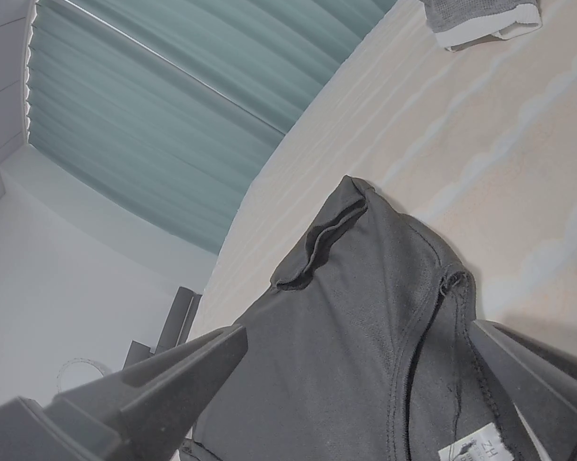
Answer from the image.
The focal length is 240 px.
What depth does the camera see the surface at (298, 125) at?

It's about 97.9 cm away.

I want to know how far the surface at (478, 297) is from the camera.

It's about 9.8 cm away.

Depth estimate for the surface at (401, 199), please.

Somewhere near 18.7 cm.

